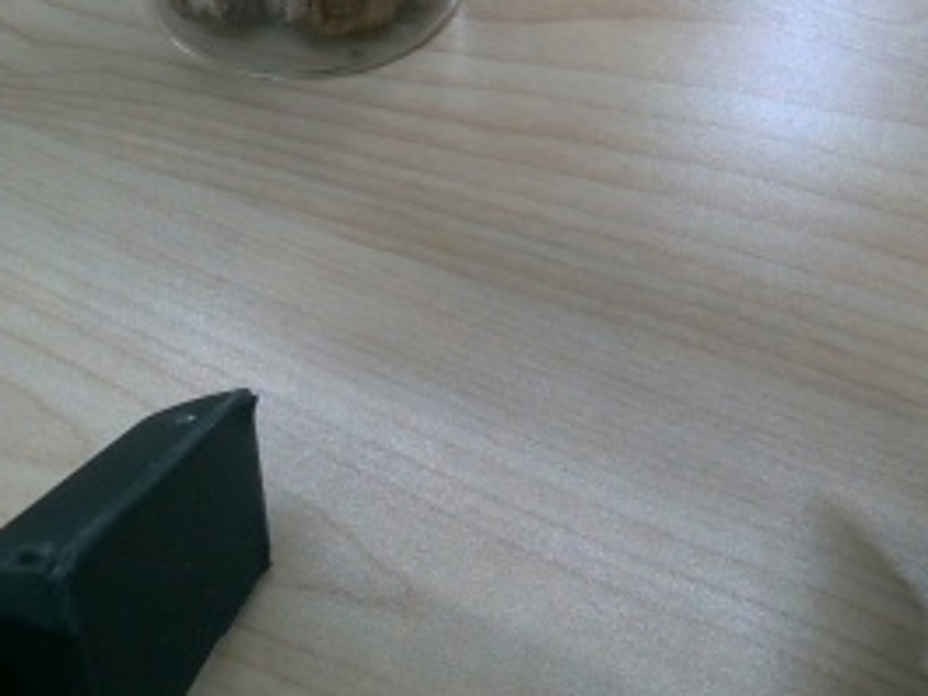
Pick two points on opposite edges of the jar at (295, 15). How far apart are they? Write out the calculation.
Actual size: about 5.4 cm
Endpoints: (155, 15), (449, 15)
Size in pixels = 449 - 155 = 294 px
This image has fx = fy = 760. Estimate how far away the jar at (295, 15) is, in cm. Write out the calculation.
Depth = focal length * actual size / size in pixels = 760 * 5.4 / 294 = 14.0 cm
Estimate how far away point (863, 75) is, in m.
0.154
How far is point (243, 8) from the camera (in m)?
0.132
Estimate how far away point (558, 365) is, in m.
0.115
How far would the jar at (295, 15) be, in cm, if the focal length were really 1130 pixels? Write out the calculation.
Depth = focal length * actual size / size in pixels = 1130 * 5.4 / 294 = 20.8 cm
